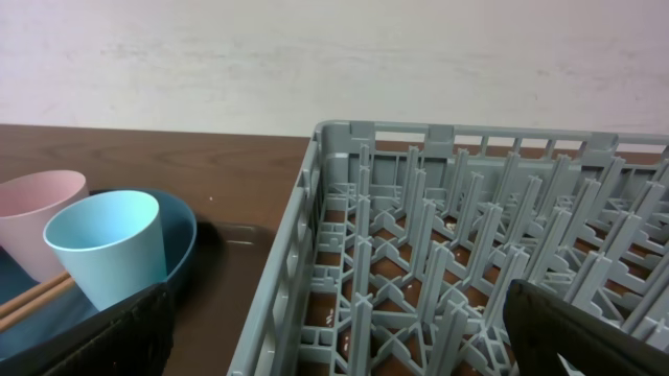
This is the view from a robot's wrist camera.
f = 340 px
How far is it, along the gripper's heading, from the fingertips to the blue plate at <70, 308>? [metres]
0.142

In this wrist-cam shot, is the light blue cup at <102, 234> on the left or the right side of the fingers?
left

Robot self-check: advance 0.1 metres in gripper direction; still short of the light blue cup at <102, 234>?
Yes.

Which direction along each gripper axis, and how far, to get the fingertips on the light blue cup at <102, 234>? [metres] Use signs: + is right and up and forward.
-0.194, -0.084, 0.169

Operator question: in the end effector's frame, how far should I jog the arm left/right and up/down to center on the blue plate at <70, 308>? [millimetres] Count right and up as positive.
-221, -140

